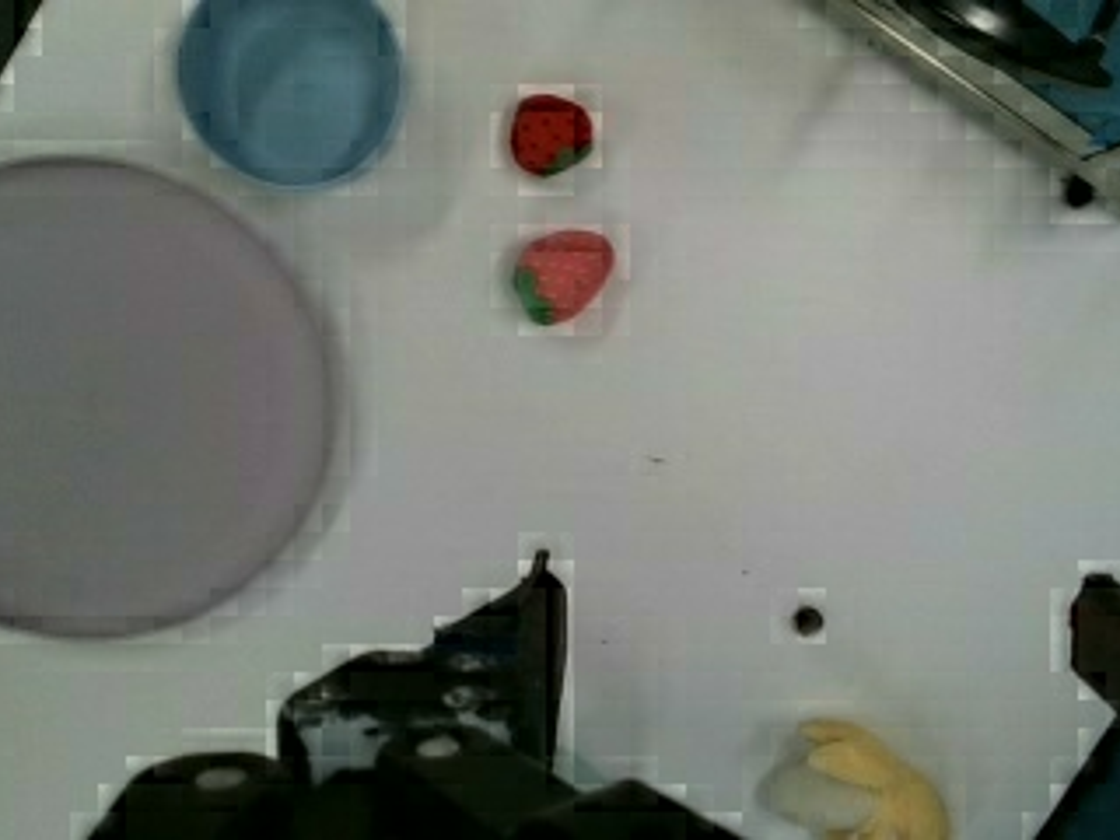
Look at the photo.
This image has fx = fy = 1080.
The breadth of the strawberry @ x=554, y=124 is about 4.3 centimeters.
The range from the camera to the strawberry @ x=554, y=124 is 57.7 centimeters.
